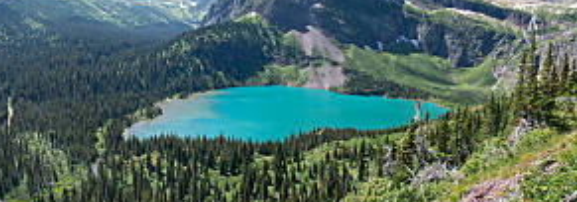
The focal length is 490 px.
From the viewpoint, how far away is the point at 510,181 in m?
18.8

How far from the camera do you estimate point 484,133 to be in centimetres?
7009

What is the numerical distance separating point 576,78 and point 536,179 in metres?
62.2

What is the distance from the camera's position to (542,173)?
16573 mm

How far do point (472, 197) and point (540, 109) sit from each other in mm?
26896

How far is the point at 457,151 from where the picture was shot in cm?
6247

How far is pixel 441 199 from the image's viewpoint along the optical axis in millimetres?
23859

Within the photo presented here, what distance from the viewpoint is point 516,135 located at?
32.5 metres

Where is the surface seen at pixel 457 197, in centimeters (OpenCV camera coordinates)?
(788, 443, 2191)

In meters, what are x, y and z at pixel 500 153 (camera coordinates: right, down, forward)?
(12.63, 3.12, 27.49)

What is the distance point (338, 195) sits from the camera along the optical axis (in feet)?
259

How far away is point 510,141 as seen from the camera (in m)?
31.1

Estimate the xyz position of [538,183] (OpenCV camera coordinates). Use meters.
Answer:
(8.15, 2.68, 14.97)

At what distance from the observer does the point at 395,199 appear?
91.1 ft
